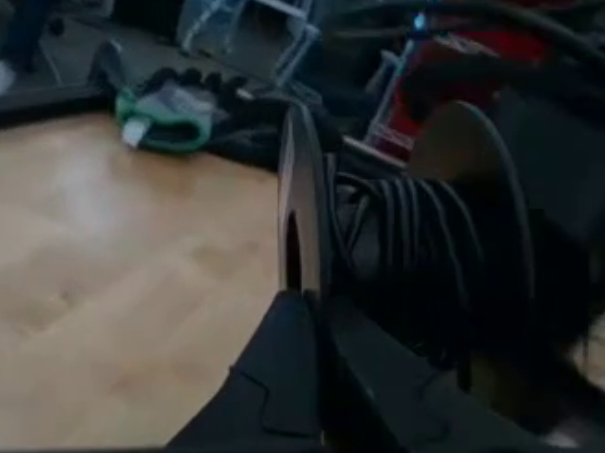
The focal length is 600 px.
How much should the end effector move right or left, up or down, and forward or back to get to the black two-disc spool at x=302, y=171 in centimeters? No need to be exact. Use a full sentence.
Along the gripper's own axes, the black two-disc spool at x=302, y=171 is offset from the fingertips by 0 centimeters left, 2 centimeters up and 3 centimeters forward.
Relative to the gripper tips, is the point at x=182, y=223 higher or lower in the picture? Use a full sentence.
The point at x=182, y=223 is higher in the picture.
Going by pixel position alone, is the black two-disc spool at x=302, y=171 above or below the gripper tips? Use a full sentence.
In the picture, the black two-disc spool at x=302, y=171 is above the gripper tips.
